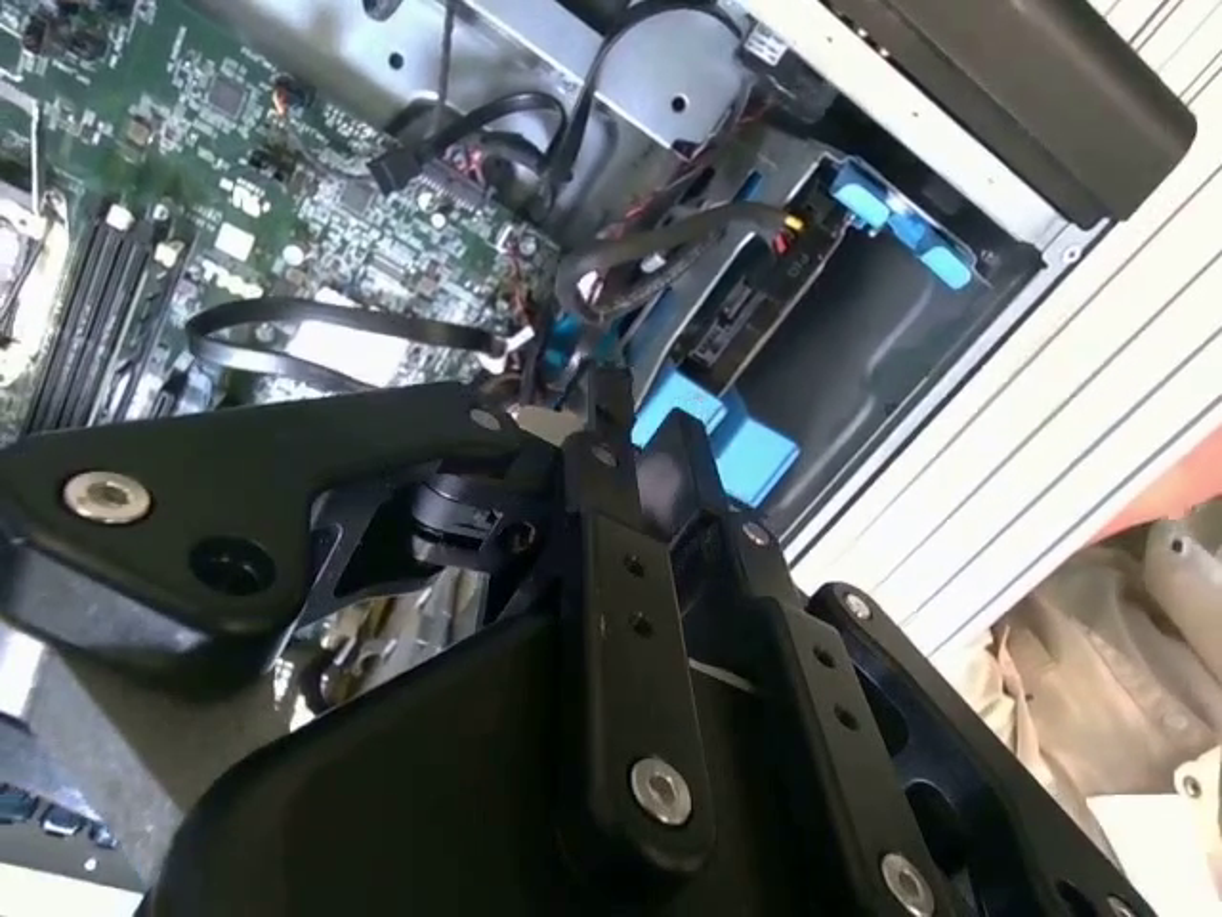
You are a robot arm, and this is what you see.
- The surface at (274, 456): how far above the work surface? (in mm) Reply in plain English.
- It's 279 millimeters up.
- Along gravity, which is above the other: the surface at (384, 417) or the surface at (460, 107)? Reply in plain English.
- It's the surface at (384, 417).
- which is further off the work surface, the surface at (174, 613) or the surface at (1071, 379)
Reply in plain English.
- The surface at (174, 613) is higher.
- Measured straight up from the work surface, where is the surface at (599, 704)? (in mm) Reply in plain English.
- Its height is 305 millimeters.
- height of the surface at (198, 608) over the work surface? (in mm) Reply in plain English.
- It's 302 millimeters up.
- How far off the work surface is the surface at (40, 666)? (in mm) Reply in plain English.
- Its height is 303 millimeters.
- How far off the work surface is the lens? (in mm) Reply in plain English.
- The camera is at 352 millimeters.
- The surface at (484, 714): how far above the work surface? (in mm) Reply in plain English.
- Its height is 303 millimeters.
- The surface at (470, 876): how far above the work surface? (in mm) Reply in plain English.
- It's 319 millimeters up.
